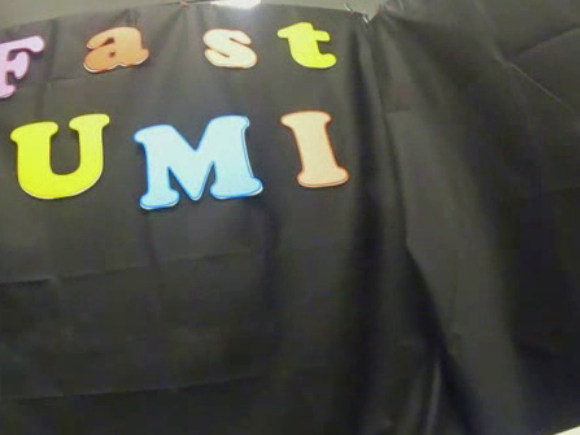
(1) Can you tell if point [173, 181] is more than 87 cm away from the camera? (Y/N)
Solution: Y
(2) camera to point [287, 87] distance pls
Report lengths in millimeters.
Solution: 1423 mm
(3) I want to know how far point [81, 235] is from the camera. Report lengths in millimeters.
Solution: 1149 mm
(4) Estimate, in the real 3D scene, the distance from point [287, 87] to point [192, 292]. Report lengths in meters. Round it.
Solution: 0.87 m
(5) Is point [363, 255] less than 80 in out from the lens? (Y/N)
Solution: Y
